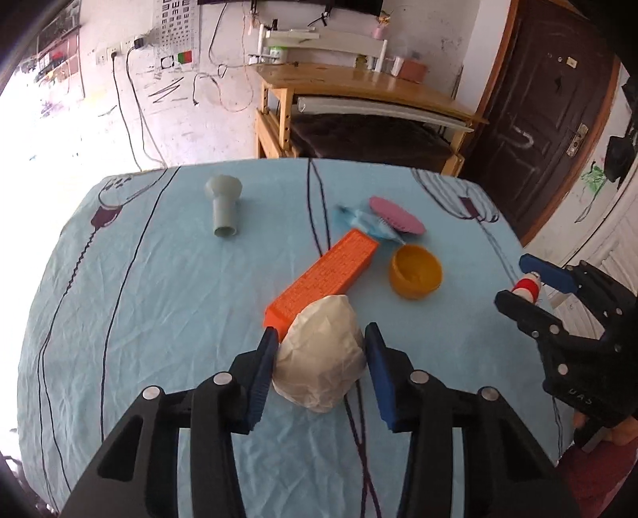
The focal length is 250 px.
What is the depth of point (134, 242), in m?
0.172
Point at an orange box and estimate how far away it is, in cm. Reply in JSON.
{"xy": [323, 279], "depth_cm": 14.8}
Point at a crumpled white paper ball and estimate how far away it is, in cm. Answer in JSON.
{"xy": [319, 358], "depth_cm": 9.4}
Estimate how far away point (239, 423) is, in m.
0.060
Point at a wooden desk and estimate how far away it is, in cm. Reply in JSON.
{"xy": [359, 83], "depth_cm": 73.3}
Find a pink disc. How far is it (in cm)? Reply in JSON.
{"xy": [394, 215], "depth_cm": 20.8}
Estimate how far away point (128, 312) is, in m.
0.137
